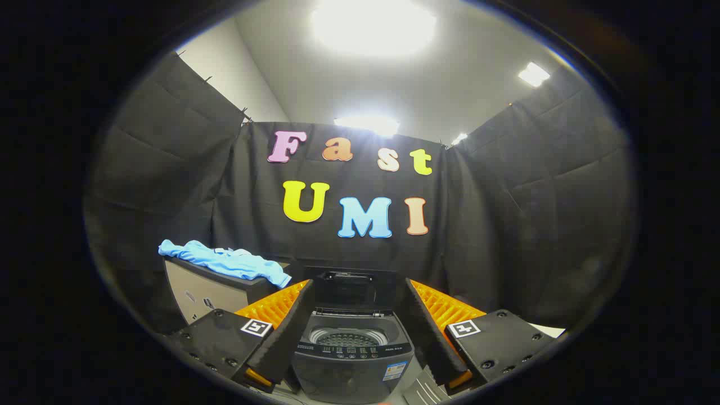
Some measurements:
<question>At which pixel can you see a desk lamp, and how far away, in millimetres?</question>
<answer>Can't see any desk lamp.</answer>
<question>Please identify which of pixel (296,203) and pixel (351,318) is nearest the camera.</question>
<answer>pixel (351,318)</answer>
<question>How far does the camera sit from the crumpled light-blue cloth? Report lengths in millimetres.</question>
<answer>384</answer>
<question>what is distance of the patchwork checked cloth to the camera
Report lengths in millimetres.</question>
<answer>Patchwork checked cloth not found.</answer>
